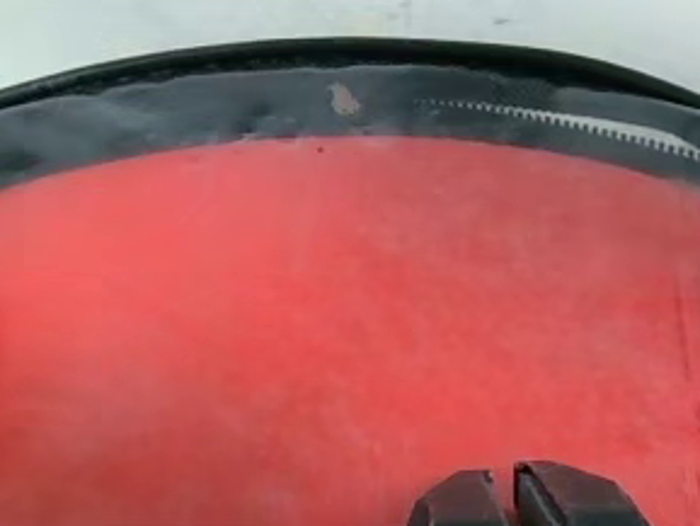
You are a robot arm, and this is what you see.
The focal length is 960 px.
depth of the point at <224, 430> Somewhere near 11.4 cm.
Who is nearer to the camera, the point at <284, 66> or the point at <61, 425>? The point at <61, 425>, I think.
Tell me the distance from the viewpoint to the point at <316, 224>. 13.7 cm or so.
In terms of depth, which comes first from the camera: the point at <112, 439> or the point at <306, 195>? Closer: the point at <112, 439>
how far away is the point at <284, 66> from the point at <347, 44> 1.1 cm
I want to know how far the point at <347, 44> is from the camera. Its depth is about 16.1 cm.
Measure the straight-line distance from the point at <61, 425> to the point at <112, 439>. Best guess: 0.7 cm.
